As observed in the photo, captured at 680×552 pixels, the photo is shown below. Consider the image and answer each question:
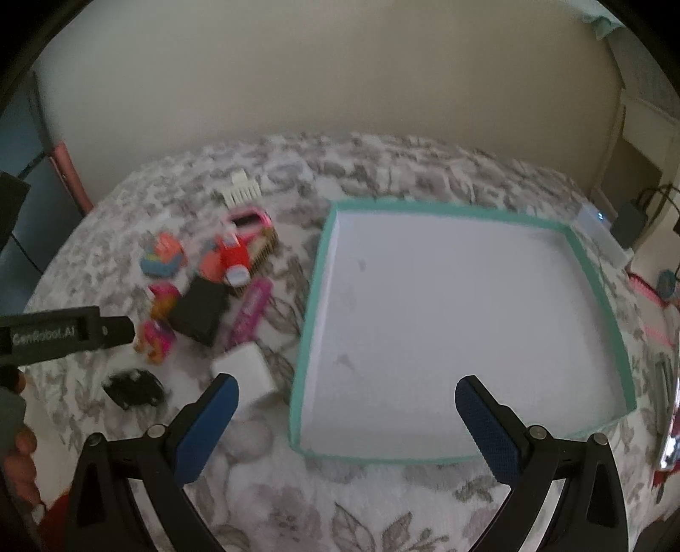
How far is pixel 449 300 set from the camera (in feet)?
0.700

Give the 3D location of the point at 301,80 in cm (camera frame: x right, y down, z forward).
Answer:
(-9.2, -46.9, 40.8)

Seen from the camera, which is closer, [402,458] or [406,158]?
[402,458]

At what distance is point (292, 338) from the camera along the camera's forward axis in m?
0.210

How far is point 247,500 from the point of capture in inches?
5.27

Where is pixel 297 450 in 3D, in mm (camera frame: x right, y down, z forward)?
(-28, 89, 134)

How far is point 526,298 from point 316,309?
0.643 ft

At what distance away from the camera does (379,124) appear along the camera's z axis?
456mm

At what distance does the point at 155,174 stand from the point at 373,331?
2.334ft

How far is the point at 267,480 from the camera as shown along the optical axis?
14.4 cm

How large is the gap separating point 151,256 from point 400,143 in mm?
447

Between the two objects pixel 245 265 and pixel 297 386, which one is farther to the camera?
pixel 245 265

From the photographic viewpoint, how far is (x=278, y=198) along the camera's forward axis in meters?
0.329

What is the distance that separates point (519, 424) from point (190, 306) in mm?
230

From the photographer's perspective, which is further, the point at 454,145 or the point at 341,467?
the point at 454,145

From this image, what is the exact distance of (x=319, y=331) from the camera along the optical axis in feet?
0.673

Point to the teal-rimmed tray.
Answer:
(593, 271)

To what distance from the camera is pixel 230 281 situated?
0.214 m
